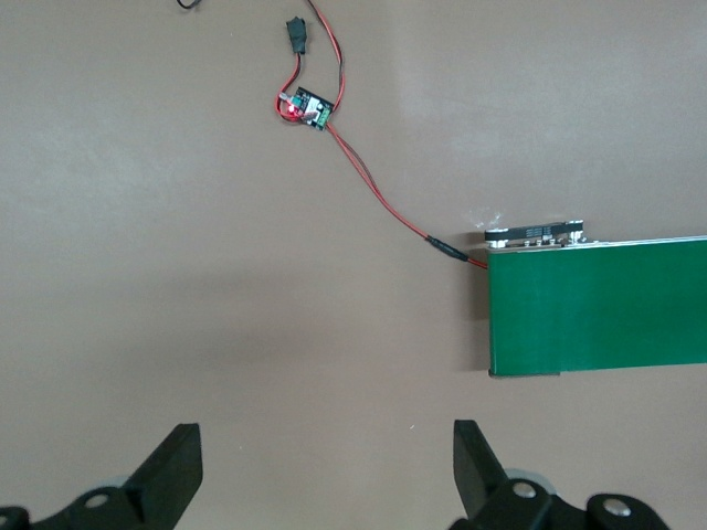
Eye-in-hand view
Q: longest dimension the small circuit board at x=313, y=107
Measure in centimetres.
A: Somewhere around 5.1 centimetres.
Q: I need the width of the small circuit board at x=313, y=107. Measure in centimetres.
A: It's about 3.4 centimetres across.
Q: What depth would a depth sensor at the camera report for the small circuit board at x=313, y=107, in centimetres?
A: About 51.9 centimetres from the camera.
